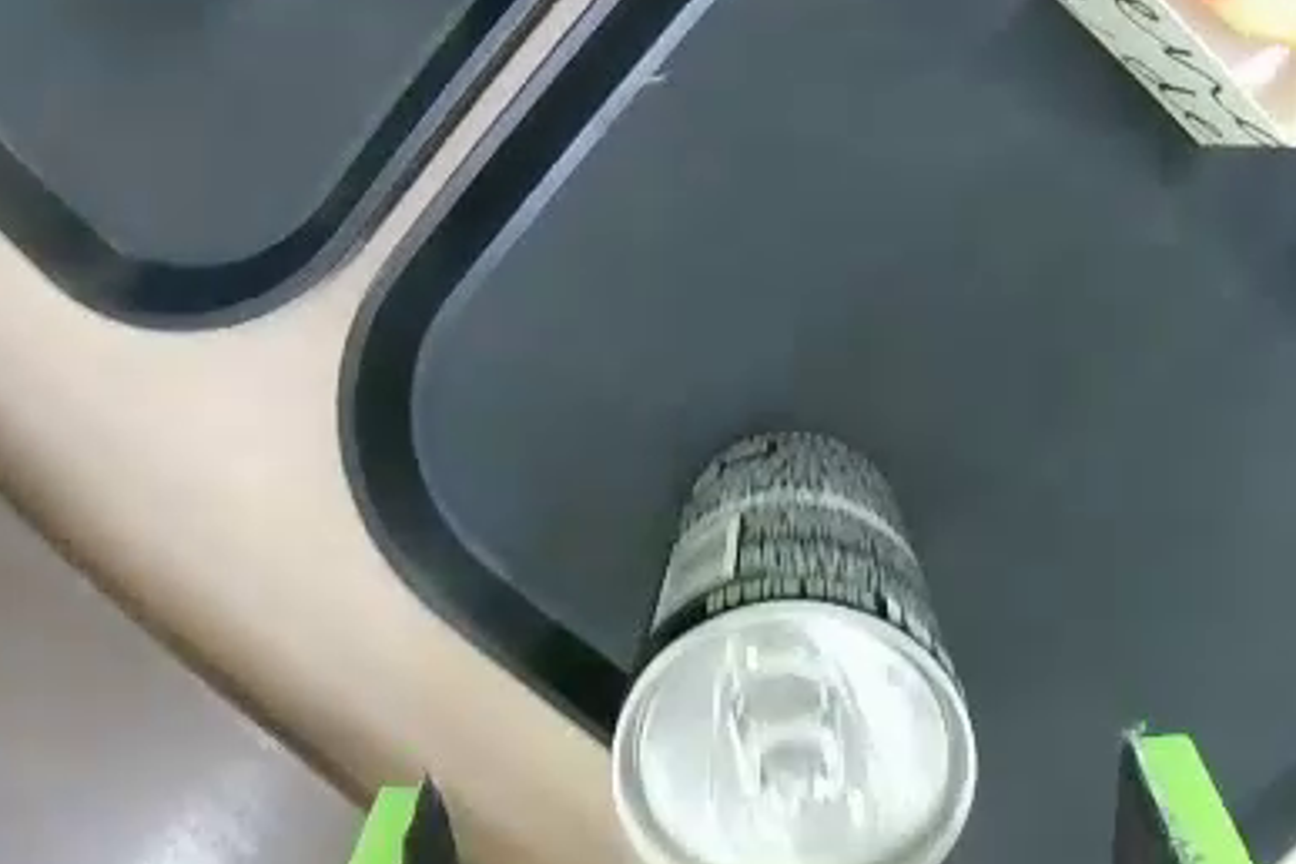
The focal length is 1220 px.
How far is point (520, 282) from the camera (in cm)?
26.7
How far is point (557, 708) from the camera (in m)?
0.289
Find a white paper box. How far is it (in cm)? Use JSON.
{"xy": [1234, 88], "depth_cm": 19.9}
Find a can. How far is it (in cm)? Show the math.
Pixel: (795, 755)
Edges: (641, 676), (952, 676)
Size in pixels = 952 − 641 = 311 px
True size ≈ 4.3 cm
Distance from the camera = focal length × true size ÷ size in pixels = 1220 × 4.3 ÷ 311 = 16.9 cm
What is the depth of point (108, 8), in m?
0.253
